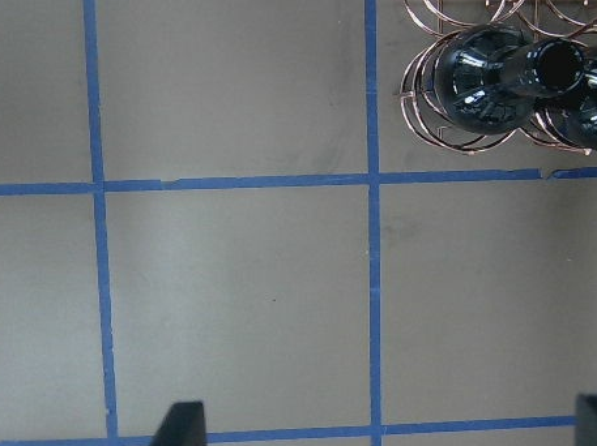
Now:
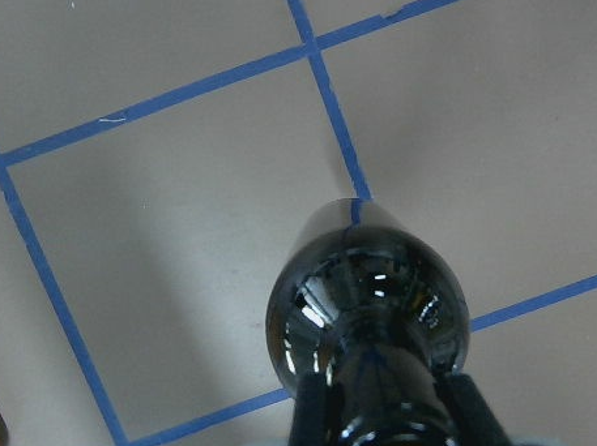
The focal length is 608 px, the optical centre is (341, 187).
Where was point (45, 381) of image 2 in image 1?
out of view
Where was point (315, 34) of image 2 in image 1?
[104, 178]
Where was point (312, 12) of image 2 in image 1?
[107, 161]
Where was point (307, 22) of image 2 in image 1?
[101, 168]
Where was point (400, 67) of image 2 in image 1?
[163, 223]
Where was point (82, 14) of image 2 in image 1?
out of view
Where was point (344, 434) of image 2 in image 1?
on the gripper
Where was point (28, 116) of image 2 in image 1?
out of view
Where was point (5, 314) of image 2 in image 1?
out of view
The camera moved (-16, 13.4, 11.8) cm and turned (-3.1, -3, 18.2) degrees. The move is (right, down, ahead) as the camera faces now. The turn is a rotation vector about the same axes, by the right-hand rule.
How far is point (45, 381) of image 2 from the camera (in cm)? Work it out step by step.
In image 1: out of view, so can't triangulate
Depth by eye ~ 46.1 cm
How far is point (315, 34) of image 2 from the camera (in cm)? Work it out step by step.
In image 1: (104, 178)
Lens distortion: small
Corrected for the turn = (104, 178) rotated by (3.1, 3, -18.2) degrees = (143, 214)
Shift in y = 214 - 34 = 180 px
Pixels from centre = 214 - 187 = 27 px
Depth = (focal length * move down - pixels from centre * move ahead) / shift = (608 * 13.4 - 27 * 11.8) / 180 = (8147.2 - 318.6) / 180 = 7828.6 / 180 = 43.5 cm
